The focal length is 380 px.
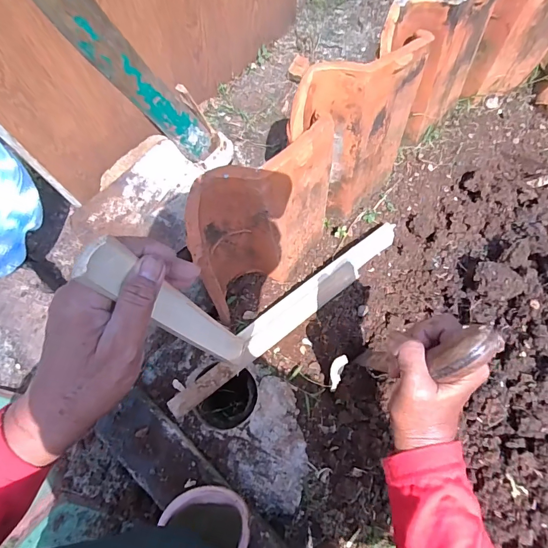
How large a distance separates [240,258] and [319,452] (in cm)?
29.3

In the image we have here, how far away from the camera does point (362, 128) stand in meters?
0.497

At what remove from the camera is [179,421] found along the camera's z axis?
539 millimetres

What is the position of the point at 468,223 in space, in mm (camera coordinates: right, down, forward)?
(332, -86, 648)

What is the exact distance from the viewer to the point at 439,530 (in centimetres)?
29.1

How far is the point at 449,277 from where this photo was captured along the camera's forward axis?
61.7 cm

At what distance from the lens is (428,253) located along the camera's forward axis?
631 millimetres

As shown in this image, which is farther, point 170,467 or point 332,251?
point 332,251

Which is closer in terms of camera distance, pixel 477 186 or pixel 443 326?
pixel 443 326

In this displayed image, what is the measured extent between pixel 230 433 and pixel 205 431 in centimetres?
3.5

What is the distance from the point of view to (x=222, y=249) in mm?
498

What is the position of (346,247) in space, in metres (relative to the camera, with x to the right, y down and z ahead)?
(0.120, -0.044, 0.628)

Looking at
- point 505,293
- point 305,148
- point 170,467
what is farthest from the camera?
point 505,293

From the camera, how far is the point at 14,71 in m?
0.450

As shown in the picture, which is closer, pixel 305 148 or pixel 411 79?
pixel 305 148

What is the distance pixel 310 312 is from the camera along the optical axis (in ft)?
1.912

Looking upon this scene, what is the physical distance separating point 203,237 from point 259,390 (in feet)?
0.802

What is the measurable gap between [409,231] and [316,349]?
0.261 metres

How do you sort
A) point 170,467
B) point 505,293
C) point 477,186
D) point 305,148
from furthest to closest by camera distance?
point 477,186
point 505,293
point 170,467
point 305,148

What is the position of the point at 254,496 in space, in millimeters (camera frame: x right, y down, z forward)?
(-25, 288, 493)

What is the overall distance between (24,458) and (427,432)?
290 mm

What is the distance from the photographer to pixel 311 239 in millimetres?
597

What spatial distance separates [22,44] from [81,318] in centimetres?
39.6
